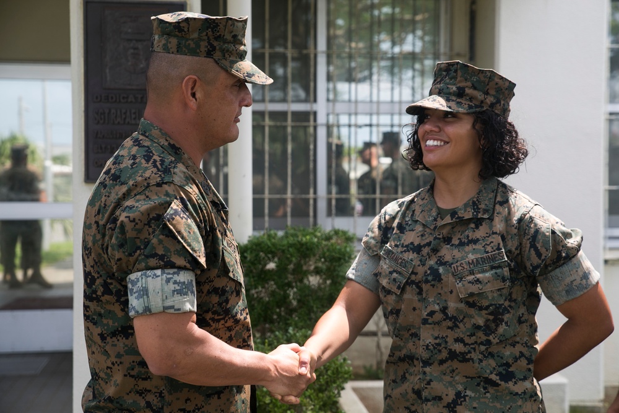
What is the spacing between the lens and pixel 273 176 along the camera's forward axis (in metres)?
4.77

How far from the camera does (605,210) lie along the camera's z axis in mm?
4742

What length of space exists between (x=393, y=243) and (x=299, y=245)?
69.2 inches

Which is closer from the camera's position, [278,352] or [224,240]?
[224,240]

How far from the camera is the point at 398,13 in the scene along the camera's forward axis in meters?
4.75

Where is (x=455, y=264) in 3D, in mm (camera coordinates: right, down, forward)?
(491, 193, 1983)

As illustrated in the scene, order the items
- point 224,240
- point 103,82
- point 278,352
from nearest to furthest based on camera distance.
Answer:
point 224,240, point 278,352, point 103,82

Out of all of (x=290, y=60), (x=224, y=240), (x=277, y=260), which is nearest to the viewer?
(x=224, y=240)

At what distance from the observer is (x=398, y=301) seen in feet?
6.86

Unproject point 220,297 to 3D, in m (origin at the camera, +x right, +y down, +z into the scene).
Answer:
(-0.25, 0.26, 1.67)

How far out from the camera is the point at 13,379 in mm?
4781

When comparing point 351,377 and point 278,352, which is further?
point 351,377

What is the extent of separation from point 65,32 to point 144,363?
4461 millimetres

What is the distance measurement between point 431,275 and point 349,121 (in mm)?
2935

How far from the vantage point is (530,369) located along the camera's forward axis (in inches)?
77.6

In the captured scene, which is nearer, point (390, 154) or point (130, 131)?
point (130, 131)

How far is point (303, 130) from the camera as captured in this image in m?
4.79

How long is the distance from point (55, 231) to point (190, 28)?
5064 millimetres

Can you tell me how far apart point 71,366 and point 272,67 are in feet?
10.3

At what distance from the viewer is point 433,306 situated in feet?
6.54

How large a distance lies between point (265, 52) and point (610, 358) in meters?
3.62

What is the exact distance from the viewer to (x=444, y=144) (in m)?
2.11

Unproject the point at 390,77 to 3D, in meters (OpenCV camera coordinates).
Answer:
(0.66, -1.05, 4.81)
